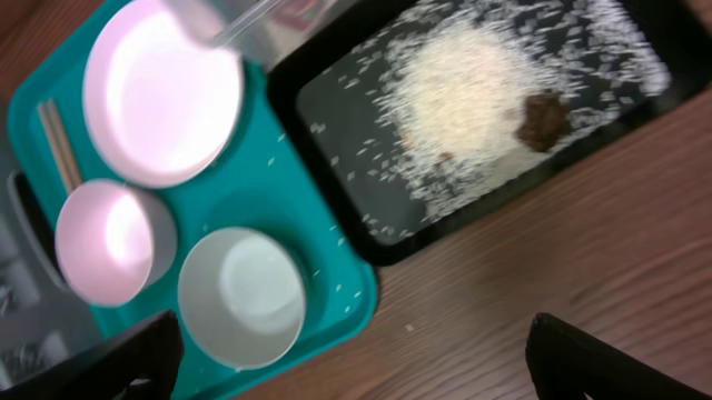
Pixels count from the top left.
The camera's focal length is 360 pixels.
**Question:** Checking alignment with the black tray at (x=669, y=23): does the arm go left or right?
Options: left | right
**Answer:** right

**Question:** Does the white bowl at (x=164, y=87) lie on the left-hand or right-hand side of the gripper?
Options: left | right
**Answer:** left

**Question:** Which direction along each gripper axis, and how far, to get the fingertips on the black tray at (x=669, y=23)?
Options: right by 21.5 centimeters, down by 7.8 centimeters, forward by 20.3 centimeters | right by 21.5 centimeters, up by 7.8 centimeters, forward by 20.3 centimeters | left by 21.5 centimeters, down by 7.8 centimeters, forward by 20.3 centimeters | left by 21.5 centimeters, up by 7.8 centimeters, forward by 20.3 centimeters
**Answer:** right by 21.5 centimeters, up by 7.8 centimeters, forward by 20.3 centimeters

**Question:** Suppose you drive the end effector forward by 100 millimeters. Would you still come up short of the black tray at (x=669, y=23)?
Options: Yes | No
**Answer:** Yes

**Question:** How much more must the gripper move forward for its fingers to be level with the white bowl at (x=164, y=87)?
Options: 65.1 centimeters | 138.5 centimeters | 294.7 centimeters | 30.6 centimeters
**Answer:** 30.6 centimeters

